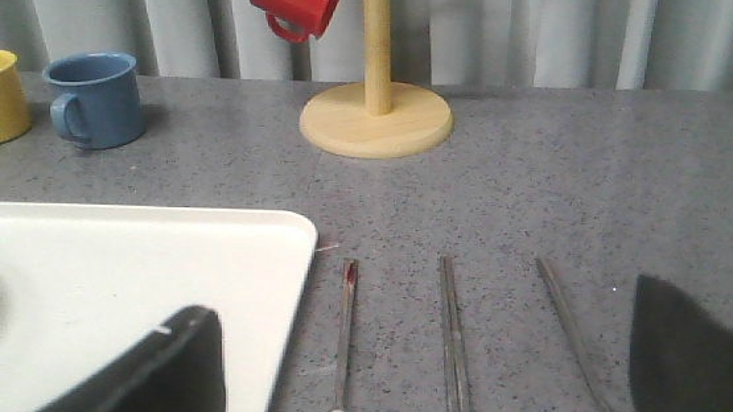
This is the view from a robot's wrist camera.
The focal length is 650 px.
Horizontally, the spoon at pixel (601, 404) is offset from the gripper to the right.
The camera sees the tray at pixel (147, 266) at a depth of 44.4 centimetres.
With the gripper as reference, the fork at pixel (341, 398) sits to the left.
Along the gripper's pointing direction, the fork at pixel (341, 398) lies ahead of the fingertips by 18.9 centimetres.
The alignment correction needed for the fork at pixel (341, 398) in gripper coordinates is 4.6 centimetres left and 16.9 centimetres down.
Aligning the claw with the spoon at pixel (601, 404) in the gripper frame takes 9.4 centimetres right and 17.1 centimetres down.
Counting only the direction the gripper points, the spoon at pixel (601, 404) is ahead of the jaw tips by 18.8 centimetres.
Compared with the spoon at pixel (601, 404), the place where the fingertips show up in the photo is higher.
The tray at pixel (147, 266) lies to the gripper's left.
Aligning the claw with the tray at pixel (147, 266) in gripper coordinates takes 18.9 centimetres left and 14.6 centimetres down.
